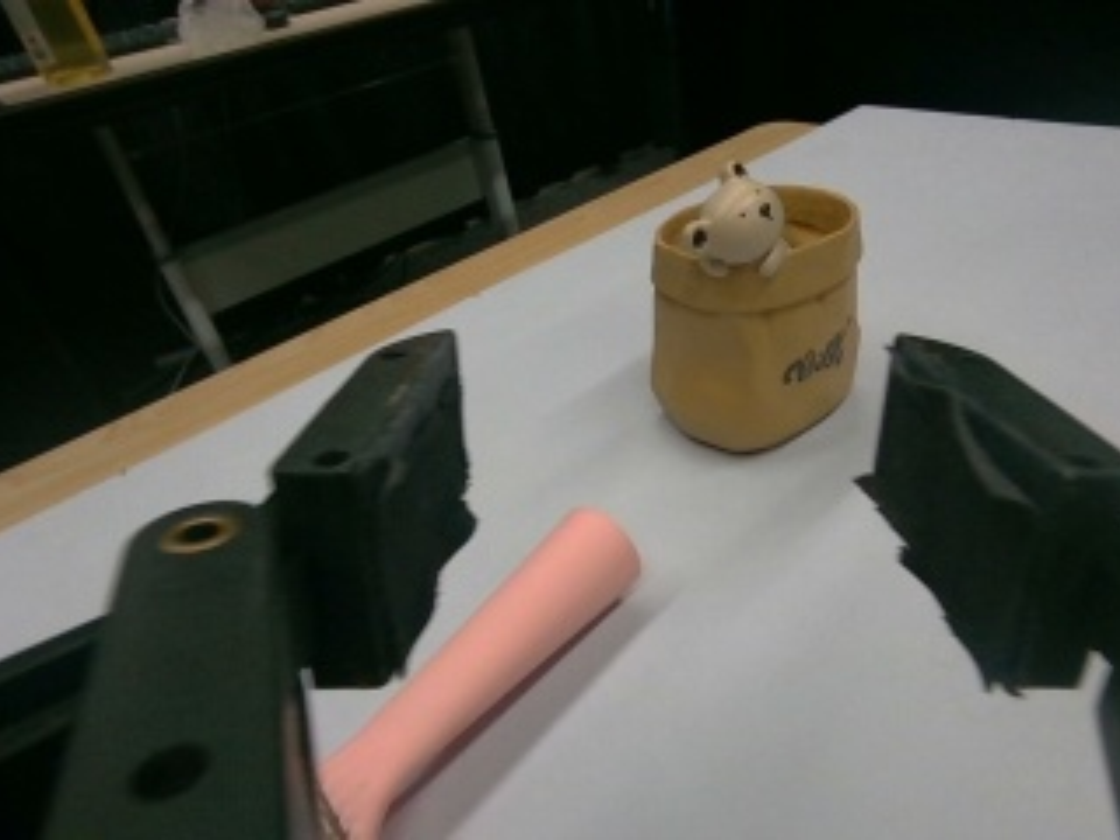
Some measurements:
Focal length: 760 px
<question>The handle or the tan pouch: which one is farther away from the camera?</question>
<answer>the tan pouch</answer>
